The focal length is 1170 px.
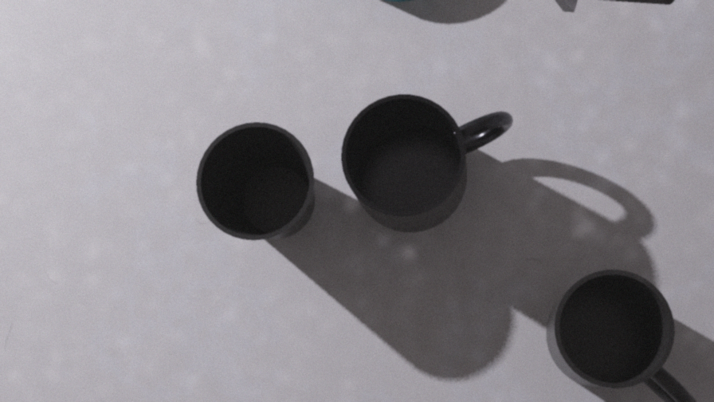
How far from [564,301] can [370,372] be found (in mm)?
160

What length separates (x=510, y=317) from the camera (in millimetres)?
787

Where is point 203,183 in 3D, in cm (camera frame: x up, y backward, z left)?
(1.1, -74.4, 9.8)

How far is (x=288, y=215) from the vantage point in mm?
810

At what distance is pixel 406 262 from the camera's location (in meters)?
0.80

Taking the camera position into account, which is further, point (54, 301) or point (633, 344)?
point (54, 301)

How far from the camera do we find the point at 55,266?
82.6 cm

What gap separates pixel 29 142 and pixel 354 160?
0.795ft

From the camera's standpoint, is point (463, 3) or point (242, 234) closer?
point (242, 234)

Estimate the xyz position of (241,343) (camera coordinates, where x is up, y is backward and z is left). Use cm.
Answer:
(-9.8, -80.4, 8.0)

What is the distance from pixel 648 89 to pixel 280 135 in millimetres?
257

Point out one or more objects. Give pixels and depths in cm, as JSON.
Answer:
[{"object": "cup", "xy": [256, 183], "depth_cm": 81.6}, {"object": "mug", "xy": [413, 159], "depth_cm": 80.7}]

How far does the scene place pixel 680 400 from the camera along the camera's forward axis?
0.69m

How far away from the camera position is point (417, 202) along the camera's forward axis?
0.80m

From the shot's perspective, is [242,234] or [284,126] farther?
[284,126]

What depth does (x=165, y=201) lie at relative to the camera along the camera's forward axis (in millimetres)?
825

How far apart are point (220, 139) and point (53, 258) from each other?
173mm

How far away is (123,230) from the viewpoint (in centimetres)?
82.5
